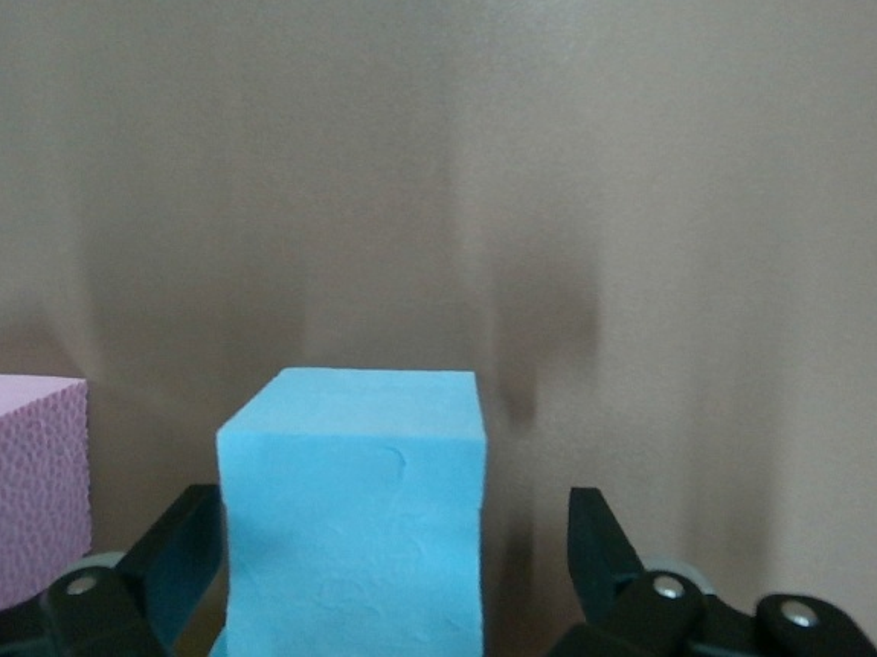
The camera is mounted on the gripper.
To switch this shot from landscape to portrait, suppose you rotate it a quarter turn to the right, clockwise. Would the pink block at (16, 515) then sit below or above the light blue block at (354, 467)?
above

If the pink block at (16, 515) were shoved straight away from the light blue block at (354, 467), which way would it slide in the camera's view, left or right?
left

